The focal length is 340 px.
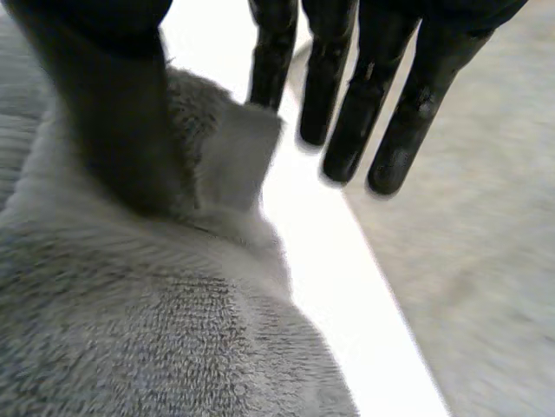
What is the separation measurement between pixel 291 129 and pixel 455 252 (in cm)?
32.8

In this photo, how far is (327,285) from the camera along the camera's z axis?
1.248 feet

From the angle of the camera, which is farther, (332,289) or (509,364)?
(509,364)

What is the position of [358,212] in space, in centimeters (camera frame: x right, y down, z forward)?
(15.5, 1.2, 63.1)

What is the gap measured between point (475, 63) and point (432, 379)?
516 mm

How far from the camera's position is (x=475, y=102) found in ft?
1.851

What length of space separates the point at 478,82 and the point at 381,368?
0.487 metres

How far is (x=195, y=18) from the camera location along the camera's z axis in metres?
0.472

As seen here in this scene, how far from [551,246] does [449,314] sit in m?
0.166

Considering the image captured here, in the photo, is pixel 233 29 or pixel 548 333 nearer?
pixel 548 333

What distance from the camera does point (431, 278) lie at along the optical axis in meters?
0.538

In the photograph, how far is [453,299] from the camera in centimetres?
51.5

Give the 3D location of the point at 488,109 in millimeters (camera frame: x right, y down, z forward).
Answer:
(348, -155, 550)

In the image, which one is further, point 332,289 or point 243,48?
point 243,48

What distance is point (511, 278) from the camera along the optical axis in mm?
482

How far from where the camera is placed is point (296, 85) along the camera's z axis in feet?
2.585

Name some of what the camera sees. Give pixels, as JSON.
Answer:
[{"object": "towel", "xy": [131, 330]}]

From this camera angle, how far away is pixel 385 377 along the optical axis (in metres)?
0.367
